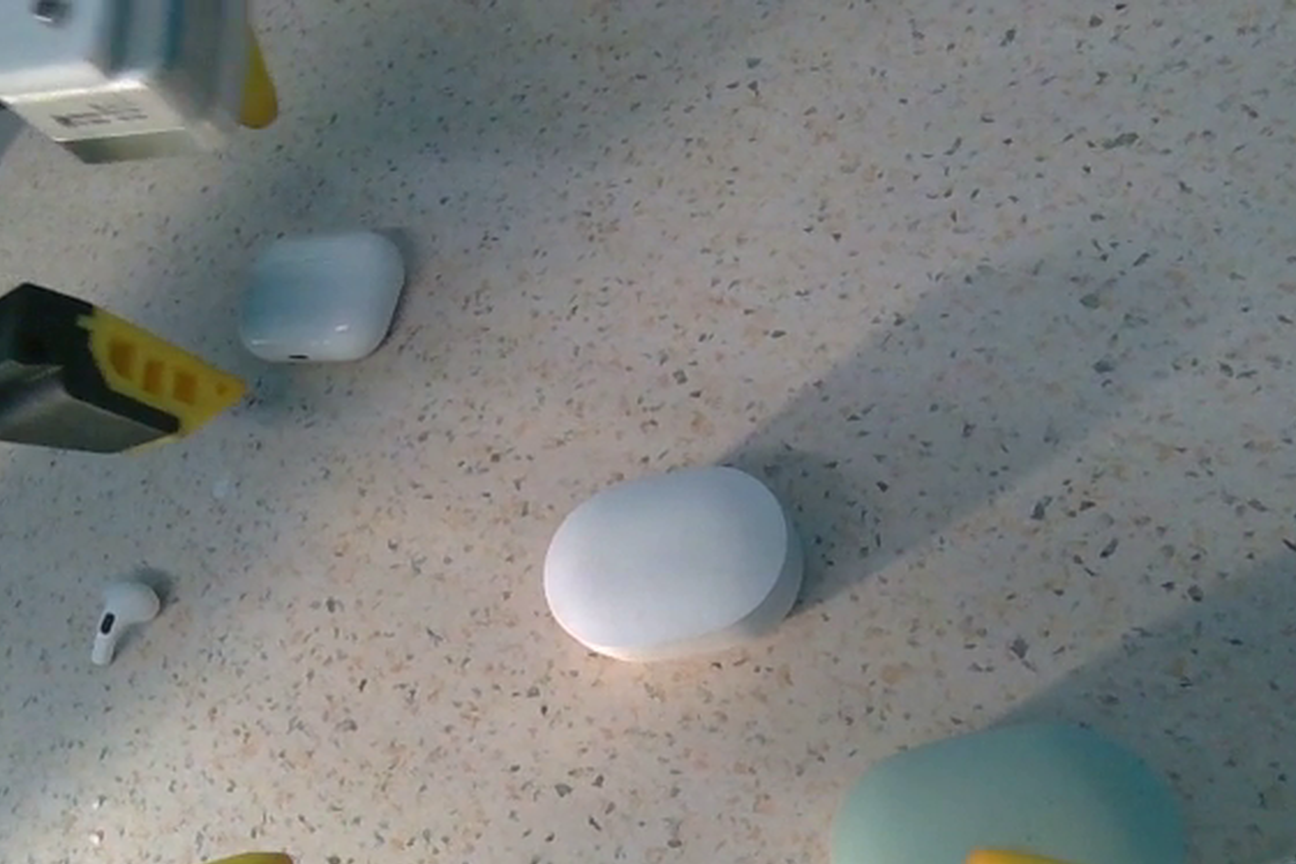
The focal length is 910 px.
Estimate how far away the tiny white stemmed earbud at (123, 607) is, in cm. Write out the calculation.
Real span ~ 2.3 cm
Endpoints: (95, 637), (147, 584)
Apparent span = sqrt((147 - 95)**2 + (637 - 584)**2) = 74 px
Depth = focal length * real span / apparent span = 910 * 2.3 / 74 = 28.3 cm
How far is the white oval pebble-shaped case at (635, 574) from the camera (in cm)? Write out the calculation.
Real span ~ 6.0 cm
Endpoints: (546, 592), (800, 541)
Apparent span = sqrt((800 - 546)**2 + (592 - 541)**2) = 259 px
Depth = focal length * real span / apparent span = 910 * 6.0 / 259 = 21.1 cm
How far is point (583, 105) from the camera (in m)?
0.30
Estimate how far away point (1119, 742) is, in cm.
17.9
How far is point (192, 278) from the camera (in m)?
0.35
